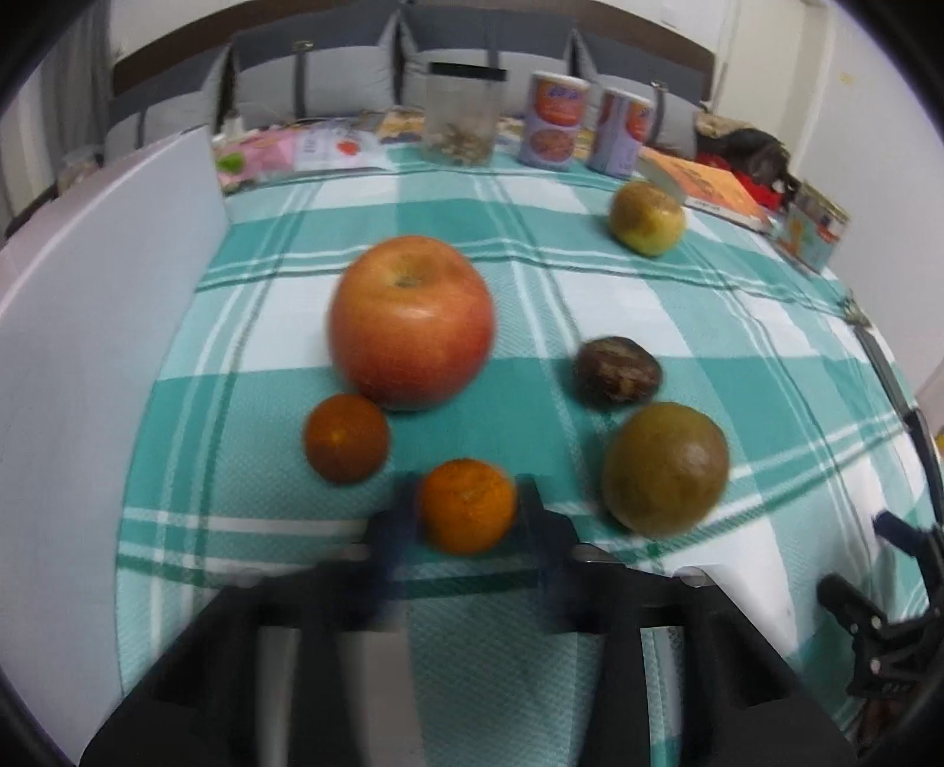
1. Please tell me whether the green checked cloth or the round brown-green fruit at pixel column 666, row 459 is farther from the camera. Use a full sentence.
Of the green checked cloth and the round brown-green fruit at pixel column 666, row 459, the more distant from the viewpoint is the green checked cloth.
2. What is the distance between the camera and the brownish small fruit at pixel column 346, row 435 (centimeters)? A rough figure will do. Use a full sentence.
The z-distance from the camera to the brownish small fruit at pixel column 346, row 435 is 11 centimetres.
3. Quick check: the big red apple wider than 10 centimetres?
nope
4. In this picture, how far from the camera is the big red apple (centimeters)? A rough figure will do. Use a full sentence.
The distance from the camera to the big red apple comes out to 11 centimetres.
